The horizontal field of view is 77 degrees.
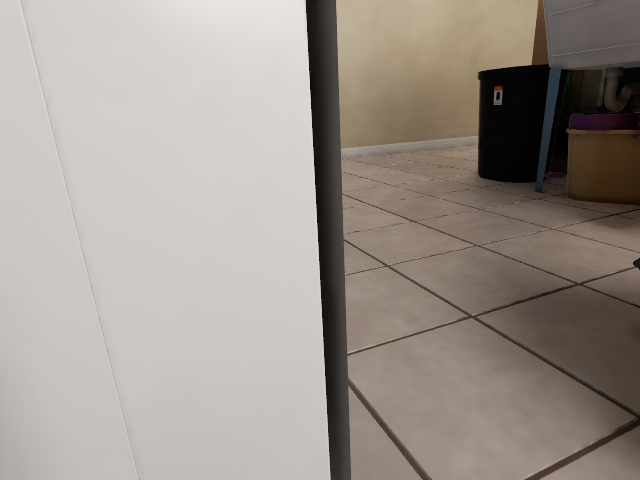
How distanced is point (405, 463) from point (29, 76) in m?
0.505

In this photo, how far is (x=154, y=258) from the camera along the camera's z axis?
180 mm

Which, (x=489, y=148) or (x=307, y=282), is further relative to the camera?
(x=489, y=148)

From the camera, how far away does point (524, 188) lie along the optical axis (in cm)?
185.5

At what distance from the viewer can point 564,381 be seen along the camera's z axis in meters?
0.598

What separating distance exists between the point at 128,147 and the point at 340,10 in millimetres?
3123

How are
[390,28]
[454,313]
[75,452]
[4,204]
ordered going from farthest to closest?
1. [390,28]
2. [454,313]
3. [75,452]
4. [4,204]

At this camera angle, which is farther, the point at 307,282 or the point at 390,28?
the point at 390,28

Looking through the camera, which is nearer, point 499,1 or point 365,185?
point 365,185

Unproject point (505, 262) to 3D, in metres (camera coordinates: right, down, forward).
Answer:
(0.476, 0.058, 1.038)

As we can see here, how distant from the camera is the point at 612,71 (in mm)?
1634

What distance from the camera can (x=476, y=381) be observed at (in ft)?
1.993

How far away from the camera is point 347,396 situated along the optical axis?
250mm

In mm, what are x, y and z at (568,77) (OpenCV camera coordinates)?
(1231, -805, 2005)

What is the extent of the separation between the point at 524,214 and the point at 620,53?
2.047 ft

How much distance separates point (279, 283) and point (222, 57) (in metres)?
0.108

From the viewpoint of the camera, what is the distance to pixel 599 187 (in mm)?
1538

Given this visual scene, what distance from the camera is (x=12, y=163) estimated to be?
0.489 feet

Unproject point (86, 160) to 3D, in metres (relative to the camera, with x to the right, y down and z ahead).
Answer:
(-0.092, -0.031, 0.159)

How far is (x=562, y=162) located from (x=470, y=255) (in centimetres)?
143.8

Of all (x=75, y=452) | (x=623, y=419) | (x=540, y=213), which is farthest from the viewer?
(x=540, y=213)

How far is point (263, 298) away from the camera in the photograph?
0.207m

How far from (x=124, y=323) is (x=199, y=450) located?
3.36 inches
